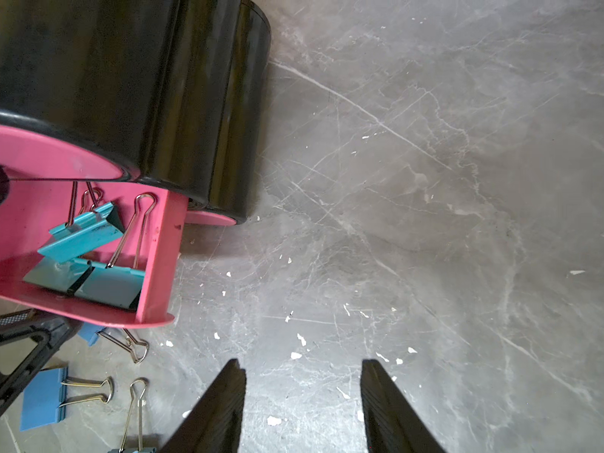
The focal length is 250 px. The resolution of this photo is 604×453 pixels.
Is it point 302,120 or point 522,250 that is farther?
point 302,120

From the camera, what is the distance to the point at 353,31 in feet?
0.896

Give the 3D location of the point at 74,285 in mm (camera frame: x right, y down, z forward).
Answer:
(-166, 40, 182)

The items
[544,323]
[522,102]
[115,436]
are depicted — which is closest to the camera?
[544,323]

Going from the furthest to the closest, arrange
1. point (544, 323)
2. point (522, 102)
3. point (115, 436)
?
point (115, 436), point (522, 102), point (544, 323)

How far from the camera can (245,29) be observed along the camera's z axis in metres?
0.224

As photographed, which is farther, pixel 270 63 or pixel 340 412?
pixel 270 63

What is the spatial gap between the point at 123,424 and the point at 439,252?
33.8 centimetres

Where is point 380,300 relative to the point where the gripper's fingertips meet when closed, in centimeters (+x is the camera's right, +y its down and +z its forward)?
(6.8, 0.7, 12.2)

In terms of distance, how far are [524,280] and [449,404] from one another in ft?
0.343

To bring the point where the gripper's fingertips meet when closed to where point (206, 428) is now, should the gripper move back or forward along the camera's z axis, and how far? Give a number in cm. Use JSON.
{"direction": "back", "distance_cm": 3.3}

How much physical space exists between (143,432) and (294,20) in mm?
436

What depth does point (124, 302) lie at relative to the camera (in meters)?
0.170

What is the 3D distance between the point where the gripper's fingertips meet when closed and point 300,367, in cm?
14.2

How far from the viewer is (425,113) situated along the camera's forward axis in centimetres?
23.8

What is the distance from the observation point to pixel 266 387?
8.86 inches

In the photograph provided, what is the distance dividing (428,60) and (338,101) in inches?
3.56

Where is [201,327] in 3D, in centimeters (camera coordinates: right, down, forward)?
(-10.0, 9.3, 25.0)

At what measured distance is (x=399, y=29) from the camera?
261mm

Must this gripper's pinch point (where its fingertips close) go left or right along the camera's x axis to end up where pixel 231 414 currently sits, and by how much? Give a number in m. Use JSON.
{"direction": "left", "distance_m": 0.021}

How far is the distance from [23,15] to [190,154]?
8.3 cm

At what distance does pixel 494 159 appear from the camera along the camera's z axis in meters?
0.217

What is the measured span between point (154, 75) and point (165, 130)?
2.6 centimetres

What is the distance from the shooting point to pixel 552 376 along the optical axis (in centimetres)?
18.2

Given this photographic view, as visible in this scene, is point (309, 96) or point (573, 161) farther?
point (309, 96)

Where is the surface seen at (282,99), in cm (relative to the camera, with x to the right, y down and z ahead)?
(-2.1, -12.9, 27.7)

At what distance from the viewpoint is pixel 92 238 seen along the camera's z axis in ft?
0.629
